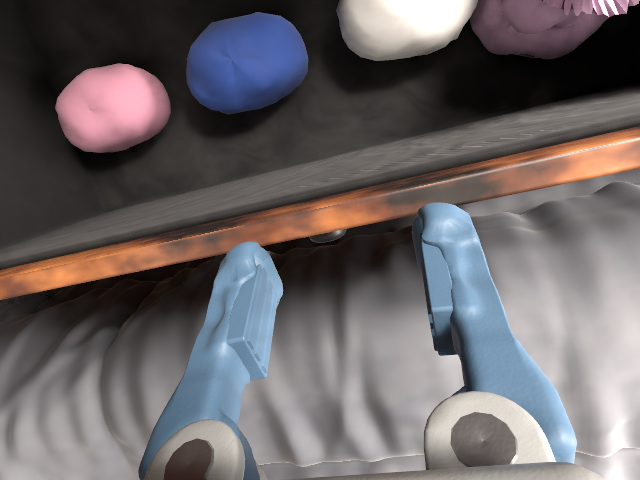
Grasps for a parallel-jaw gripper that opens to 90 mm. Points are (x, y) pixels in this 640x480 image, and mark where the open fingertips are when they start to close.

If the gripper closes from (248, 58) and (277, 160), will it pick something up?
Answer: No

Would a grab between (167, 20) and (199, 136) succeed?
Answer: No

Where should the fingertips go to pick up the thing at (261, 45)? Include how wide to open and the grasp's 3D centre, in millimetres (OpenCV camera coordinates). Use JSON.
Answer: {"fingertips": [[234, 2], [260, 124]], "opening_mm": 86, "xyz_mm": [-55, -132, 290]}

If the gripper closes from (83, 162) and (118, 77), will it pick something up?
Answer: No

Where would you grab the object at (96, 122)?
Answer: [[89, 59], [139, 156]]

